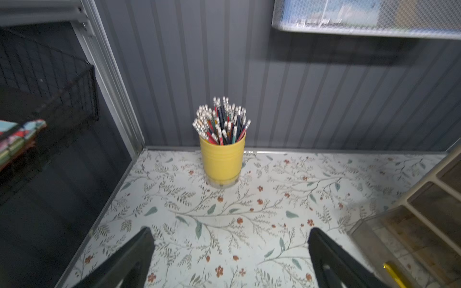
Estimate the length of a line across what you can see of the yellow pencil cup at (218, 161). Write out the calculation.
Real size ≈ 9.7 cm
Edge pixels: (203, 163), (242, 159)
Apparent size = √((242 - 203)² + (163 - 159)²) = 39 px
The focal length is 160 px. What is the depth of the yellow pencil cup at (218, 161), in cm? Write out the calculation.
Distance from the camera = focal length · real size / apparent size = 160 · 9.7 / 39 = 39.8 cm
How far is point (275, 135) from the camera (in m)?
0.567
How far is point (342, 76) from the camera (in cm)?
44.8
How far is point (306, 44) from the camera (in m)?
0.400
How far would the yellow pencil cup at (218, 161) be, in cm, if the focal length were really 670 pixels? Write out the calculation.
Distance from the camera = focal length · real size / apparent size = 670 · 9.7 / 39 = 166.6 cm
